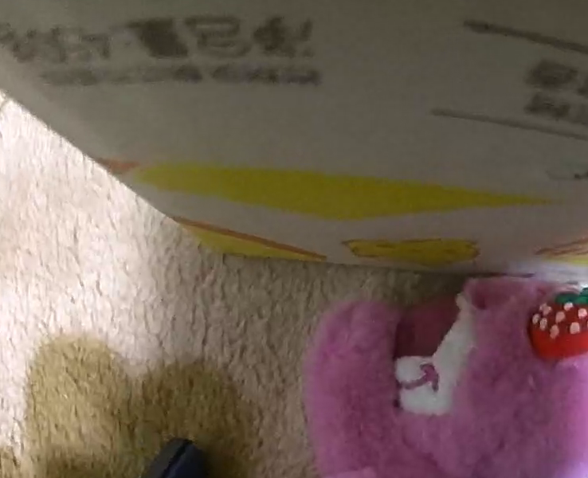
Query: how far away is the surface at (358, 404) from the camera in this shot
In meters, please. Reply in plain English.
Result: From where the picture was taken, the surface at (358, 404) is about 0.094 m away.
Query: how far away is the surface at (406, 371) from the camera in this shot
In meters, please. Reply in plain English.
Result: From where the picture was taken, the surface at (406, 371) is about 0.091 m away.
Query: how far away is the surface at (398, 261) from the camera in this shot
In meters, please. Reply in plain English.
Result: From where the picture was taken, the surface at (398, 261) is about 0.111 m away.
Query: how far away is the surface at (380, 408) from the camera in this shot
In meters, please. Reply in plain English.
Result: From where the picture was taken, the surface at (380, 408) is about 0.091 m away.
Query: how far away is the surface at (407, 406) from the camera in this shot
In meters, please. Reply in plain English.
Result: From where the picture was taken, the surface at (407, 406) is about 0.088 m away.
